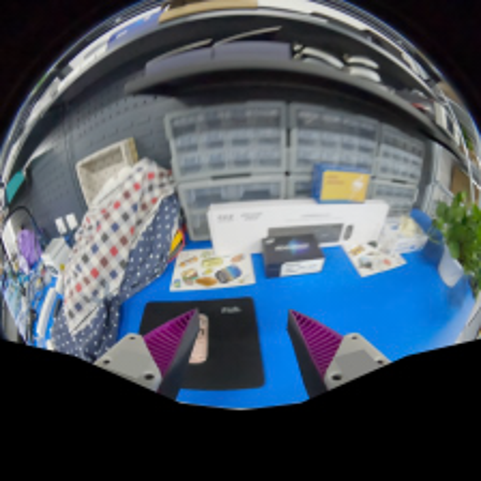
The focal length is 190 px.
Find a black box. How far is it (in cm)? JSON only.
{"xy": [284, 256], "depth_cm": 43.4}
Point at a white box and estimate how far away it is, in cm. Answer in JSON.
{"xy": [235, 226], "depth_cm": 47.2}
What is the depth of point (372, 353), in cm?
6.6
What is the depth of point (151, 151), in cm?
54.5
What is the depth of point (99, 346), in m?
0.261
